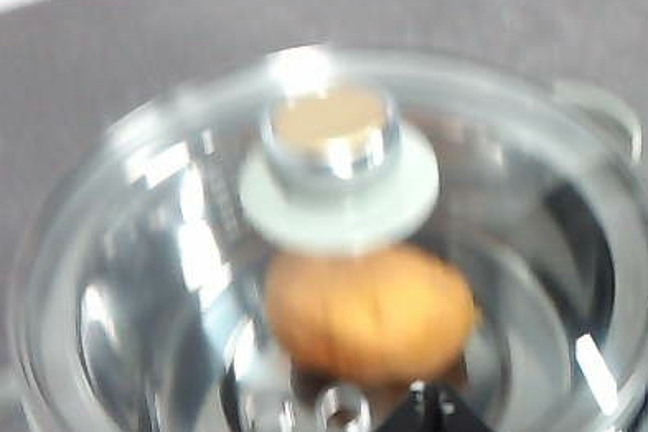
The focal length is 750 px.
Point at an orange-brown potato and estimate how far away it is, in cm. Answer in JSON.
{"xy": [371, 312], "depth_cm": 29.8}
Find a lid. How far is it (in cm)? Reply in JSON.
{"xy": [551, 215], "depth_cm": 34.4}
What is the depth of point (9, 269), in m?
0.464
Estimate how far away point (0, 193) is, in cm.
50.9
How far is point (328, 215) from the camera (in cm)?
25.1
